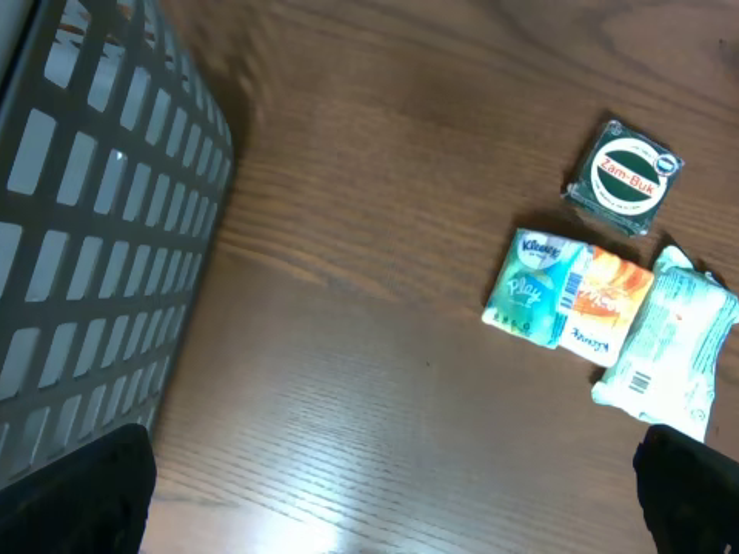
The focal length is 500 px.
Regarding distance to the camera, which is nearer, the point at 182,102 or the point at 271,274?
the point at 182,102

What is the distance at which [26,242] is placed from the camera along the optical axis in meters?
0.17

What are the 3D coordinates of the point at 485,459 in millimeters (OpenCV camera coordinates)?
(88, 138, 372)

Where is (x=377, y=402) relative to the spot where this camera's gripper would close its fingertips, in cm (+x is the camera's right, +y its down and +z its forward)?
(0.4, 6.1, 28.4)

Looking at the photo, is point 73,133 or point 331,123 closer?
point 73,133

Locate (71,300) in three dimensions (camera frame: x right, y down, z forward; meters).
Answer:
(-0.122, 0.010, 0.208)

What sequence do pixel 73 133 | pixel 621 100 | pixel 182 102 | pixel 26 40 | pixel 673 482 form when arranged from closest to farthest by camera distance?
1. pixel 673 482
2. pixel 26 40
3. pixel 73 133
4. pixel 182 102
5. pixel 621 100

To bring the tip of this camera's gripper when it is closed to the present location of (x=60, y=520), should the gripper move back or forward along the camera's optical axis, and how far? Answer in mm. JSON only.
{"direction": "back", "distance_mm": 19}

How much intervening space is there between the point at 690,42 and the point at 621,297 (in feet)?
0.70

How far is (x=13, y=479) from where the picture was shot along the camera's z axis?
7.89 inches

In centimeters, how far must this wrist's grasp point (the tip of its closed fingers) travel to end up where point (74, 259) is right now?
16.5

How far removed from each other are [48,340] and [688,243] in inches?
16.14

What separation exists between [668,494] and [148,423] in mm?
342

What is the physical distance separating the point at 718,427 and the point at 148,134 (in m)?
0.43

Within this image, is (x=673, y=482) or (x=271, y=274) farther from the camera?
(x=271, y=274)

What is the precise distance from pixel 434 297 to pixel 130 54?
0.25 meters

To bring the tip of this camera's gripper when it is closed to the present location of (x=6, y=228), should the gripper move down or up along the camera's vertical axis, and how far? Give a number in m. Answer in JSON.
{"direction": "up", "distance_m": 0.049}

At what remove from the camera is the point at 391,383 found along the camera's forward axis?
14.91 inches

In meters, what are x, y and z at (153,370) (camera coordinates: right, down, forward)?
(-0.140, 0.061, 0.329)

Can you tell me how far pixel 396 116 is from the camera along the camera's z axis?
38.7 cm

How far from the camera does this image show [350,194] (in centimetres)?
38.7

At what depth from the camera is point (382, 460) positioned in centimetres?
37.7

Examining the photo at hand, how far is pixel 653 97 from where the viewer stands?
376 mm

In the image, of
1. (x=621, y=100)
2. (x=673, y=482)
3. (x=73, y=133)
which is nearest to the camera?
(x=673, y=482)

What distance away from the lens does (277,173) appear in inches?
15.40

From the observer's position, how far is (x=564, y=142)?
379mm
